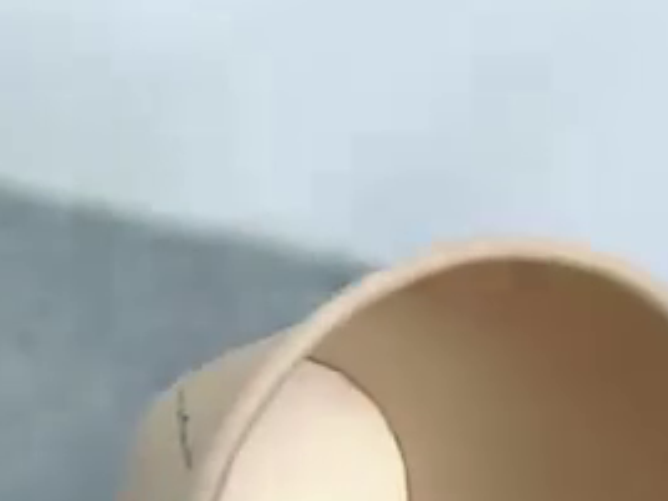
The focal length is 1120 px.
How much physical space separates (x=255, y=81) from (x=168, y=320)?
12.4 cm

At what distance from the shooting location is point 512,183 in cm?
66.0

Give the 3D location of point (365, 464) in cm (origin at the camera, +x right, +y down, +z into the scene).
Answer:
(0.6, 4.3, 22.1)

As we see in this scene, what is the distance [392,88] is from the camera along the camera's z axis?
0.582m

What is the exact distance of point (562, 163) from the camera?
2.160 feet

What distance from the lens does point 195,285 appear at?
58.7 centimetres

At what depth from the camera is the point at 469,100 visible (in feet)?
1.982

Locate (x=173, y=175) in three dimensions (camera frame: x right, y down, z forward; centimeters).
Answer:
(-8.3, -3.8, 58.5)

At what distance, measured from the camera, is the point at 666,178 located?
0.693 m

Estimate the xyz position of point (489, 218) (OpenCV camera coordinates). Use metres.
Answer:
(0.091, -0.018, 0.676)

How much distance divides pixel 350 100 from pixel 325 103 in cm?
1.4

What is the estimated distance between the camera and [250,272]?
61.7cm

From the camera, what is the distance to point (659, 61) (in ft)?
2.034

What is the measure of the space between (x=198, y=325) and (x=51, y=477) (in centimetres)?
13.4

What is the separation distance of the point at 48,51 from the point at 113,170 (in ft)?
0.256

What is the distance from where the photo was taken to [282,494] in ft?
0.714
